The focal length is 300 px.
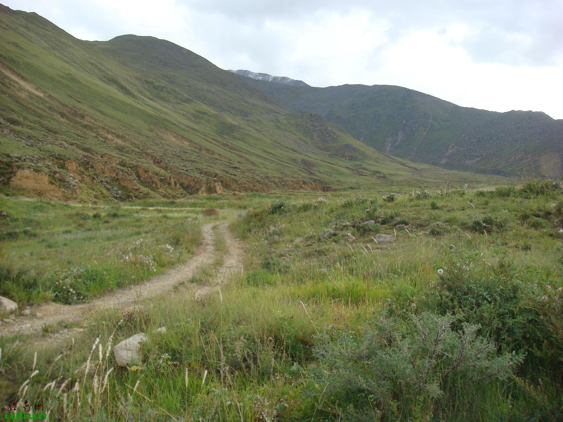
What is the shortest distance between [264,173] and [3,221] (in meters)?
52.2

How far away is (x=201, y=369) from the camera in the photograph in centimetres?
274

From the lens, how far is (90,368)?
8.92 feet

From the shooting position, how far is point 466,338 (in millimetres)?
2170

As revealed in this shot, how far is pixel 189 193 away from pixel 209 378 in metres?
43.4

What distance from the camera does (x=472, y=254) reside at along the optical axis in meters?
4.30

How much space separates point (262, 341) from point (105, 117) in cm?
6140

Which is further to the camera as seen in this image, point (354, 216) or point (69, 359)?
point (354, 216)

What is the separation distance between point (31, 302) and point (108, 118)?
5900 centimetres

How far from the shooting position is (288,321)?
3322mm

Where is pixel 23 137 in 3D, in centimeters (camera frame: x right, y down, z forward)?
(-2735, -783, 3228)

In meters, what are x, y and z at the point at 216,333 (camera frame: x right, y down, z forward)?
(-0.69, 1.30, 3.23)

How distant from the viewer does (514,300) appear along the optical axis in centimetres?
285

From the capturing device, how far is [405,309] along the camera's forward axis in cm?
330

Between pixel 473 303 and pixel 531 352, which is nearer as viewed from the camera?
pixel 531 352

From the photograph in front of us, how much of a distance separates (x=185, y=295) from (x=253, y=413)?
381 cm

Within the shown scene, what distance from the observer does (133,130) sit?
56.0m

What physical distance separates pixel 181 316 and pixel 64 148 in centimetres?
3994

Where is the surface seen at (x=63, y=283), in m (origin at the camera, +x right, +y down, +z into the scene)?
(-4.35, 1.44, 6.09)

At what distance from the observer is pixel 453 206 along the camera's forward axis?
9453 millimetres

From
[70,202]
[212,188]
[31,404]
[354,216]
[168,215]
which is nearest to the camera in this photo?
[31,404]

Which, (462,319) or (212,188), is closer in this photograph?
(462,319)

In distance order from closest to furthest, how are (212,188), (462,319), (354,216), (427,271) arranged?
(462,319)
(427,271)
(354,216)
(212,188)
